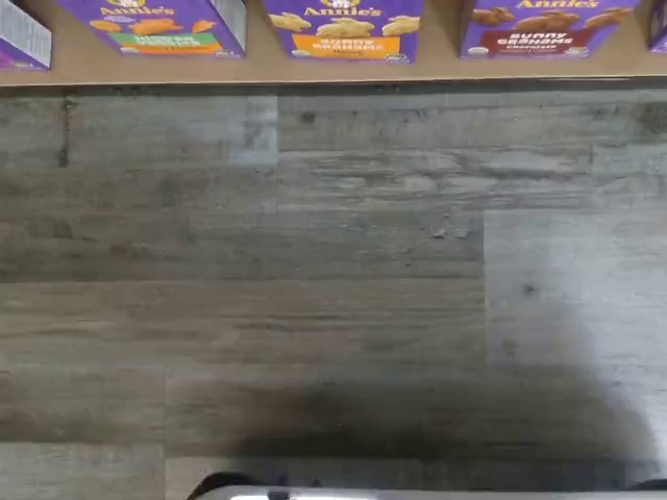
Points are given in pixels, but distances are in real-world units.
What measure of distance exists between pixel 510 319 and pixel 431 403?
5.36 inches

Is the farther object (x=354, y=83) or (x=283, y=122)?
(x=283, y=122)

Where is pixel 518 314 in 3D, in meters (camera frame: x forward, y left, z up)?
(0.743, -0.208, -0.062)

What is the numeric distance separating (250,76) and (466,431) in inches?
18.83

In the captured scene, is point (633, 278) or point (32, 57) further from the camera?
point (633, 278)

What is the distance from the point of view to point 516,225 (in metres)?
0.745

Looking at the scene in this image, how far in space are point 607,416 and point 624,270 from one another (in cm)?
17.0

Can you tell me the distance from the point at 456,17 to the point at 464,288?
303 mm

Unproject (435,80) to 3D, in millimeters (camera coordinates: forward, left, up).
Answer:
(699, -103, 200)

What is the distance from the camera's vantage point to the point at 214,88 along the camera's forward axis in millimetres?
772

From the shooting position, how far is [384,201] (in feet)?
2.478

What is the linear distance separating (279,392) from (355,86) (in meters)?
0.380

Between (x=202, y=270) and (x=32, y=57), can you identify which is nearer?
(x=32, y=57)

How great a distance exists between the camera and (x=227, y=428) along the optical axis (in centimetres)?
76.4

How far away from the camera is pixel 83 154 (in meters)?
0.782

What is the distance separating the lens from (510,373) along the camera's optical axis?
74.2cm

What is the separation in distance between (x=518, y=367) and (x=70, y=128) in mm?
617

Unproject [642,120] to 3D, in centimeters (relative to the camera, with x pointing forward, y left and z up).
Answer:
(73.8, -35.0, 16.4)

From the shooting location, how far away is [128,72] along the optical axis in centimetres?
70.8

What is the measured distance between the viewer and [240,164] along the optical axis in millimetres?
768

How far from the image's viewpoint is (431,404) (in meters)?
0.748
